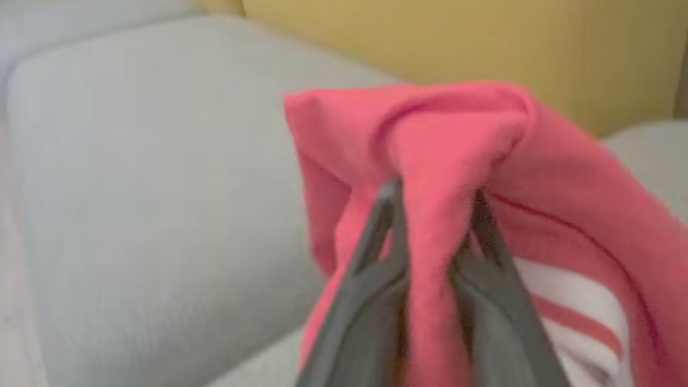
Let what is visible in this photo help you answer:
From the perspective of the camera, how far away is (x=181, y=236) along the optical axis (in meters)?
0.542

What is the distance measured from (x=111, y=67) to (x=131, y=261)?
0.641 metres

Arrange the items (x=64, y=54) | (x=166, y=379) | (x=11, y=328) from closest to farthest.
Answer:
(x=166, y=379) → (x=11, y=328) → (x=64, y=54)

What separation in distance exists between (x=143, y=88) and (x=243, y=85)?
0.571 feet

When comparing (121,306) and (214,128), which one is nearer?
(121,306)

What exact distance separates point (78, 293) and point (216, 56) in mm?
616

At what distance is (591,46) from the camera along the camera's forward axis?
60.2 cm

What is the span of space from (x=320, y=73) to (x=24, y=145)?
0.468m

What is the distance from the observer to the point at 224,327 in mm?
480

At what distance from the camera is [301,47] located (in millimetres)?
1051

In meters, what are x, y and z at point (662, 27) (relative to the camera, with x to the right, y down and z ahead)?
(0.446, -0.232, 0.644)

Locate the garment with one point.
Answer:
(556, 246)

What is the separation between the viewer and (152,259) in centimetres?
52.6

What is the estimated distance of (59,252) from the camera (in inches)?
22.72

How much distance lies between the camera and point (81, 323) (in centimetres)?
49.2

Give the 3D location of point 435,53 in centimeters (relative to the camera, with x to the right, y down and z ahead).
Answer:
(14.9, -23.1, 81.7)

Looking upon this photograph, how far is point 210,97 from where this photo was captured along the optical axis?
32.42 inches

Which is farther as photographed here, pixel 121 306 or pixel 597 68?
pixel 597 68
